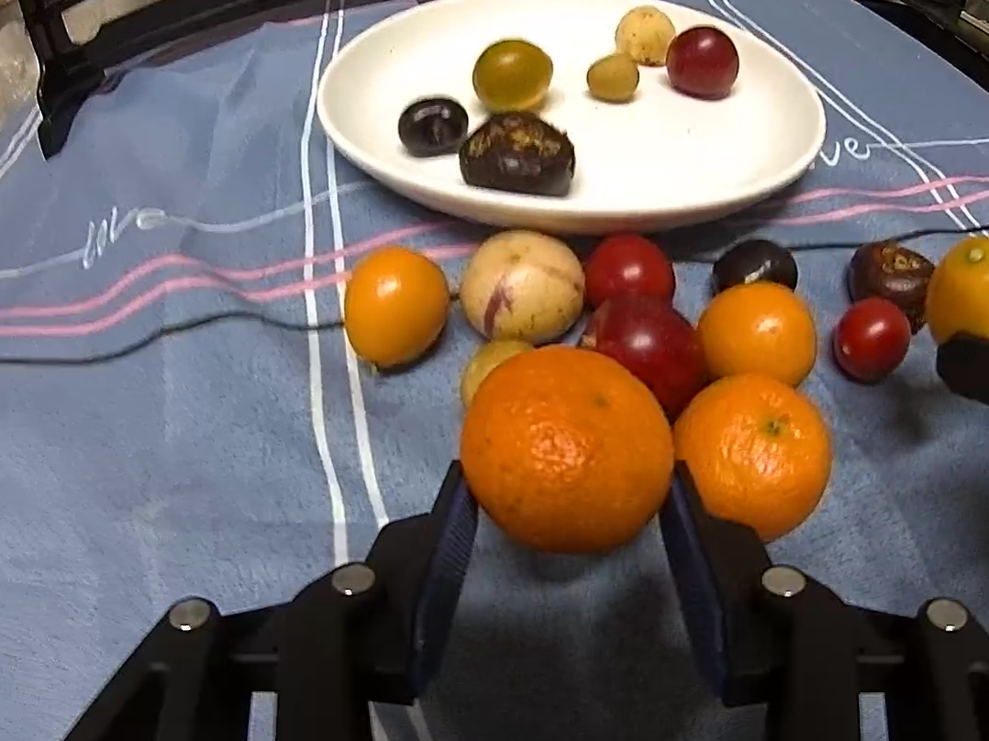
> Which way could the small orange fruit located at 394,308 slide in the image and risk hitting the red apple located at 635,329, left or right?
Right
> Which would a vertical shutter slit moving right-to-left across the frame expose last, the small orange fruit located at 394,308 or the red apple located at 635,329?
The small orange fruit
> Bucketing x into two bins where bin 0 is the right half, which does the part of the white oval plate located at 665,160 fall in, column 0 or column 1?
Column 0
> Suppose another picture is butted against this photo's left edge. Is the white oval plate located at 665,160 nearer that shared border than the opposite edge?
No
